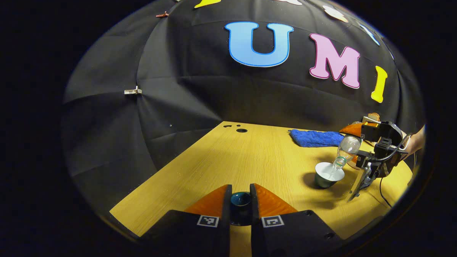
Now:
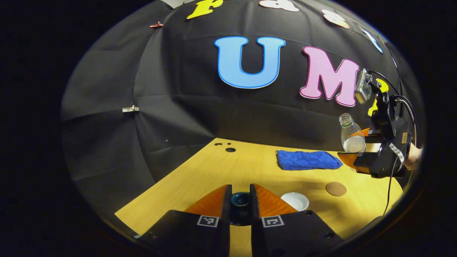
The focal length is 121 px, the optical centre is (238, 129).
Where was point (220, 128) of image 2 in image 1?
[228, 111]
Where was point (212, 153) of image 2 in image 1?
[222, 135]
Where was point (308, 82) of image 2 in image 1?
[316, 64]
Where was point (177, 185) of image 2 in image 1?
[189, 166]
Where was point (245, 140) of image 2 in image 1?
[254, 122]
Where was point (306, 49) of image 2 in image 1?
[312, 35]
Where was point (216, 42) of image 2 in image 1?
[226, 26]
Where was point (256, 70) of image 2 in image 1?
[268, 50]
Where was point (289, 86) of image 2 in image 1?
[299, 67]
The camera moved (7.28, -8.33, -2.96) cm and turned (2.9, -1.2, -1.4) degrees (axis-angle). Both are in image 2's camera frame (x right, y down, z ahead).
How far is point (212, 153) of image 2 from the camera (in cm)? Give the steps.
Match in image 1: (222, 135)
Lens distortion: too large to triangulate
Depth by eye ≈ 58.4 cm
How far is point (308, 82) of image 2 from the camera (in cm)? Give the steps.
Match in image 1: (316, 64)
Lens distortion: too large to triangulate
Depth by eye ≈ 46.4 cm
